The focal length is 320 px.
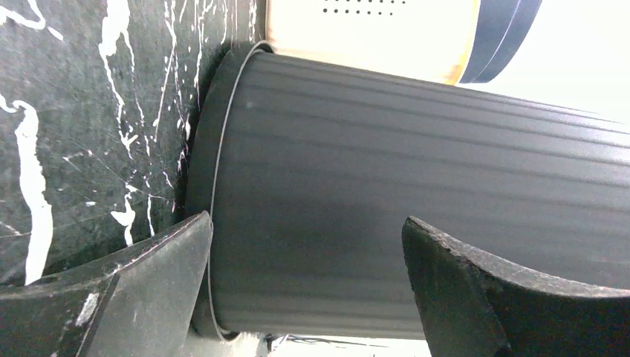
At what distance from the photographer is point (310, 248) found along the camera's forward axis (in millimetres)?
166

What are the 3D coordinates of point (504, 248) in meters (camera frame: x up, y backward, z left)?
(-0.035, -0.167, -0.103)

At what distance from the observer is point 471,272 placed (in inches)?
3.38

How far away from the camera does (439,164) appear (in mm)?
177

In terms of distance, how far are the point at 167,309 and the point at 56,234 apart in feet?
0.130

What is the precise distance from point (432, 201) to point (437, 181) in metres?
0.012

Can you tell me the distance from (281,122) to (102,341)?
0.130 metres

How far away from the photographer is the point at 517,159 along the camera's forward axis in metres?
0.182

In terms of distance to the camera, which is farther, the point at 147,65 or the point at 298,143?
the point at 298,143

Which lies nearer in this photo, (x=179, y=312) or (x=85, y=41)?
(x=85, y=41)

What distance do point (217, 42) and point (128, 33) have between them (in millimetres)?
95

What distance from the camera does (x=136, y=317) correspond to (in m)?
0.087

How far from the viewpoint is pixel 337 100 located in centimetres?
18.8

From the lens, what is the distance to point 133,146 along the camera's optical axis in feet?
0.401

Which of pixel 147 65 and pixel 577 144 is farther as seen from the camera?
pixel 577 144

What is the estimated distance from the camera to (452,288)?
96 mm

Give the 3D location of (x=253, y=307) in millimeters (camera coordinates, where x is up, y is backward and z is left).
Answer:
(-69, -177, 31)

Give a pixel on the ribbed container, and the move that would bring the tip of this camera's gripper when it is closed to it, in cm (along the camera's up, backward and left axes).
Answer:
[386,171], offset (2.4, -2.4, -4.4)
